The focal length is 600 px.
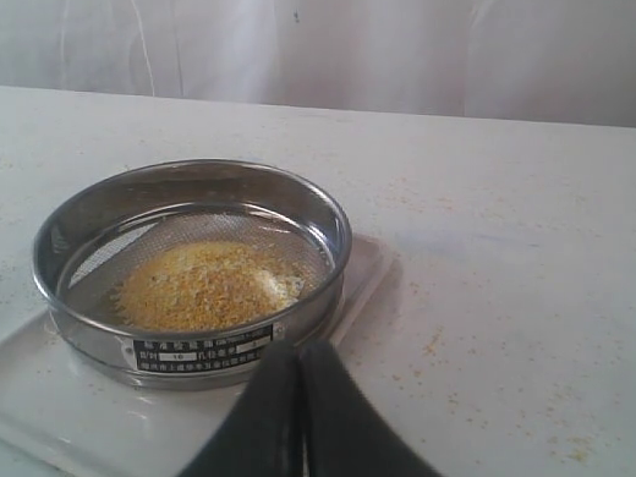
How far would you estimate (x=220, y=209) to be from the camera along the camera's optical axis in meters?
0.497

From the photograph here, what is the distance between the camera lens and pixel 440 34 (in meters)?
0.725

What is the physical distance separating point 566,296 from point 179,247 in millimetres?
283

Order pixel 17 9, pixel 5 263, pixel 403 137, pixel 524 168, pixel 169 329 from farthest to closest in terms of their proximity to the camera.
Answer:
pixel 17 9 → pixel 403 137 → pixel 524 168 → pixel 5 263 → pixel 169 329

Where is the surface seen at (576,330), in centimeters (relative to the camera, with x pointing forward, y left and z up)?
(39.3, -16.3, -5.8)

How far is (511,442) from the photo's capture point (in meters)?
0.322

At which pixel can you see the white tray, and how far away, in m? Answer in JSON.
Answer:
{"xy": [20, 400], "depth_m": 0.350}

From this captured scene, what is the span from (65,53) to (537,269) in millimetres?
767

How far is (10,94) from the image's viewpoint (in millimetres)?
830

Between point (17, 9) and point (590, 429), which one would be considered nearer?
point (590, 429)

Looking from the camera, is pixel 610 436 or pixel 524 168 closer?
pixel 610 436

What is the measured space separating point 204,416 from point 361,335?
0.112 m

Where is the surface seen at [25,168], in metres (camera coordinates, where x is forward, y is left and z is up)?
(0.622, 0.308, 0.074)

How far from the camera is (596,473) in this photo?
30.5cm

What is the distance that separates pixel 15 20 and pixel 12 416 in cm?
76.0

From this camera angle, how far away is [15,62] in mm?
935

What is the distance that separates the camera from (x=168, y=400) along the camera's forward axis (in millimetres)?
348

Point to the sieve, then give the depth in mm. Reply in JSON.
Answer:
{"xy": [82, 327], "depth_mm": 327}

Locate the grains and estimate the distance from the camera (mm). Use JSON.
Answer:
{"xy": [199, 285], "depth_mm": 428}

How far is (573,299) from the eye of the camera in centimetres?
41.9
